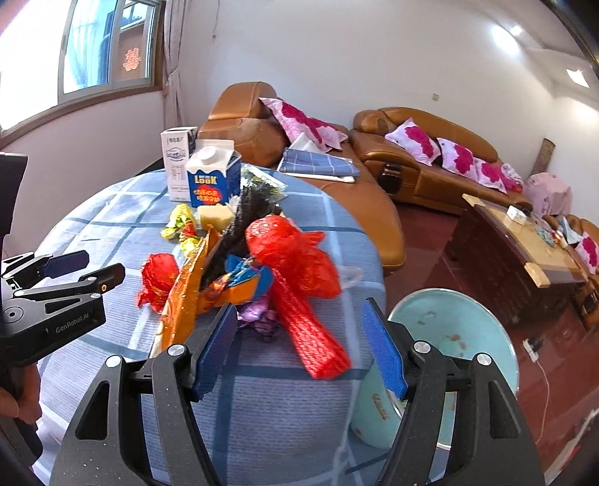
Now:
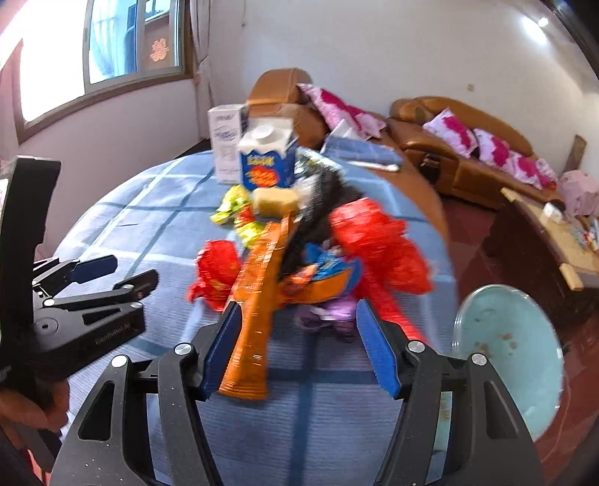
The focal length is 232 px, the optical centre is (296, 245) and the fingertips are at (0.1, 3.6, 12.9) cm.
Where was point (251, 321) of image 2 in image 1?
[178, 321]
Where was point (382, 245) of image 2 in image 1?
[283, 255]
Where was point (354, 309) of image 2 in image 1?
[265, 311]
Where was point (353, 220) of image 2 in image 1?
[257, 234]
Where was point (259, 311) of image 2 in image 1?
[184, 312]
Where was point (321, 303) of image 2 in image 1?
[238, 306]
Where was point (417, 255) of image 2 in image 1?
[325, 263]
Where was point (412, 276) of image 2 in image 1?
[318, 283]
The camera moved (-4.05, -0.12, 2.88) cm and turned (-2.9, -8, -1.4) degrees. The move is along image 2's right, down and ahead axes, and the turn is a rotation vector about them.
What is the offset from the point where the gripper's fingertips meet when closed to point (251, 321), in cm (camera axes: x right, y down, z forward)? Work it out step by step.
In image 1: (178, 321)
Lens distortion: too large to triangulate
Depth ≈ 13.9 cm
Right of the camera ≈ -2.8 cm
Down from the camera ≈ 4.8 cm
Offset = (right, down, depth) - fingertips = (-2.8, 4.8, 13.9) - (0.1, 3.6, 12.9) = (-2.9, 1.2, 1.0) cm
Is that point where the fingertips would close? maybe
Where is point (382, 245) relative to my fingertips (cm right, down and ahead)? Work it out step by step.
In image 1: (283, 255)
Lens distortion: small
With the camera's turn undone = (283, 255) rotated by (2.9, 8, 1.4) degrees = (315, 243)
Parallax in x = 315 - 382 = -67 px
Pixels from centre = 315 - 296 = 19 px
Depth = (focal length · move right - pixels from centre · move ahead) / parallax = (232 · (-4.05) - 19 · 2.88) / (-67) = (-939.6 - 54.72) / (-67) = -994.32 / (-67) = 14.8 cm
Right of the camera ≈ 5.8 cm
Down from the camera ≈ 0.0 cm
Offset = (right, down, depth) - fingertips = (5.8, 0.0, 14.8) - (0.1, 3.6, 12.9) = (5.7, -3.6, 1.9) cm
Is that point where the fingertips would close? no
